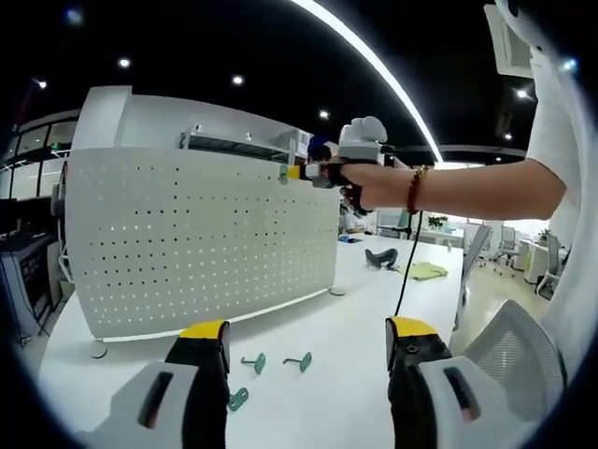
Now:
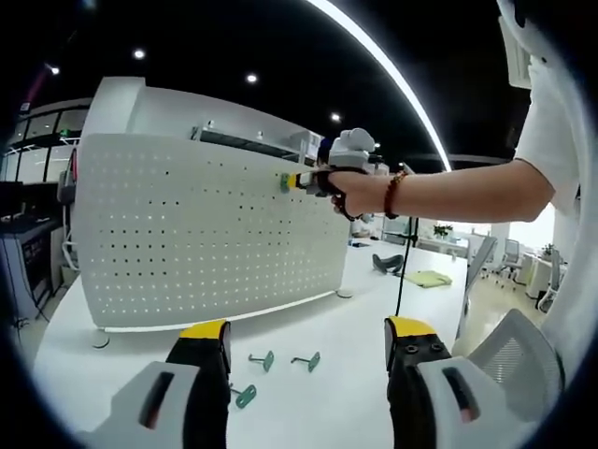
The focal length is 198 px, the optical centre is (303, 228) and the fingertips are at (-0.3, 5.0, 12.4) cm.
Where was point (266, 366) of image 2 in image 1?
[258, 368]
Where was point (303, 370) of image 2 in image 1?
[295, 371]
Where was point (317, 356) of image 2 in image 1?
[308, 357]
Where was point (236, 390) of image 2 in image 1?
[229, 393]
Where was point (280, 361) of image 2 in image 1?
[272, 363]
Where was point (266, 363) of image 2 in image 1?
[258, 365]
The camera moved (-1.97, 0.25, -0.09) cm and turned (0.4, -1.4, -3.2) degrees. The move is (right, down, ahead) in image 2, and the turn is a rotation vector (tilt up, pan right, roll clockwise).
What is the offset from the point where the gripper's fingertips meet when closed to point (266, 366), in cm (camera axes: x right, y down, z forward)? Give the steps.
Match in image 1: (258, 368)
Lens distortion: too large to triangulate
Depth by eye ~ 26.1 cm
Right of the camera ~ -6.0 cm
Down from the camera ~ 22.3 cm
Offset = (right, down, depth) - fingertips = (-6.0, 22.3, 26.1) - (-0.3, 5.0, 12.4) = (-5.7, 17.3, 13.7) cm
Between the fingers? no
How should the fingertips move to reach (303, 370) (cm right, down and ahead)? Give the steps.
Match in image 1: (295, 371)
Lens distortion: too large to triangulate
Depth by eye ~ 27.2 cm
Right of the camera ~ -0.1 cm
Down from the camera ~ 24.0 cm
Offset = (right, down, depth) - fingertips = (-0.1, 24.0, 27.2) - (-0.3, 5.0, 12.4) = (0.2, 19.0, 14.8) cm
Between the fingers? no
